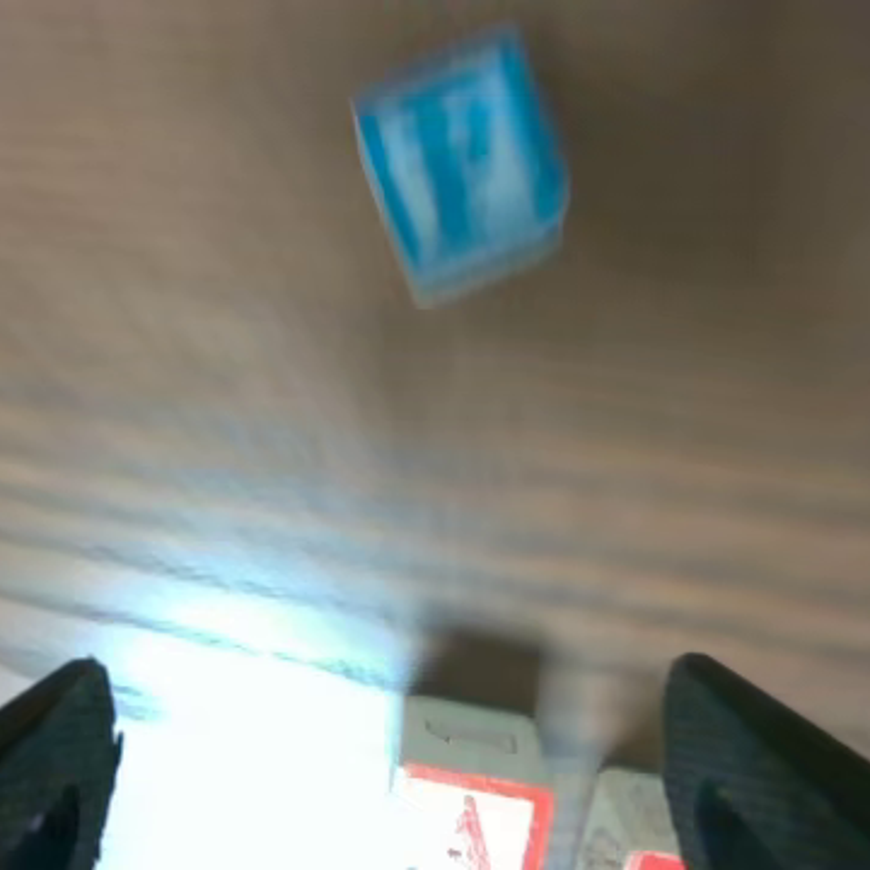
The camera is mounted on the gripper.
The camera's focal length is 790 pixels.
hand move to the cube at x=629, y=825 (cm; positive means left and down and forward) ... (-5.1, 6.8, 4.0)
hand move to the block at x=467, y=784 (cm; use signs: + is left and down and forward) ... (-1.7, 5.4, 3.8)
